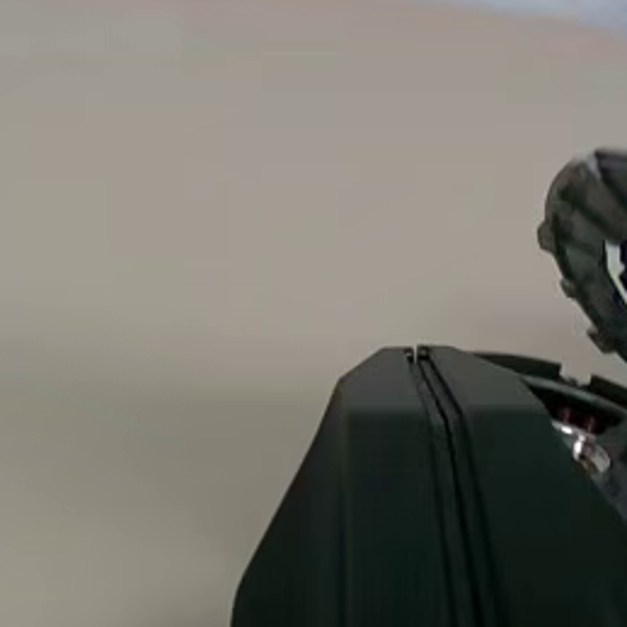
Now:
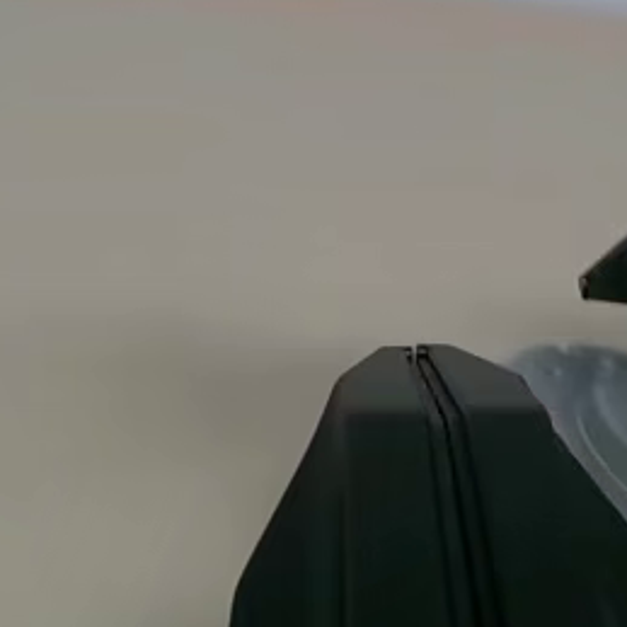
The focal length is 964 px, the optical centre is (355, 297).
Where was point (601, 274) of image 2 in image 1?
moved
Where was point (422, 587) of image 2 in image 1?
on the gripper
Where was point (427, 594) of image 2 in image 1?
on the gripper
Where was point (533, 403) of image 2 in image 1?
on the gripper
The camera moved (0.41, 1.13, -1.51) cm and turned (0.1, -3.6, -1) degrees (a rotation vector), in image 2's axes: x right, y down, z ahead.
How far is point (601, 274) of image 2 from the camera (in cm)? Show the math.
In image 1: it moved, so can't triangulate
Estimated depth: about 22.5 cm
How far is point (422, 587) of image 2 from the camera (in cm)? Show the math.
In image 1: it moves with the camera, so can't triangulate
Estimated depth: about 6.2 cm
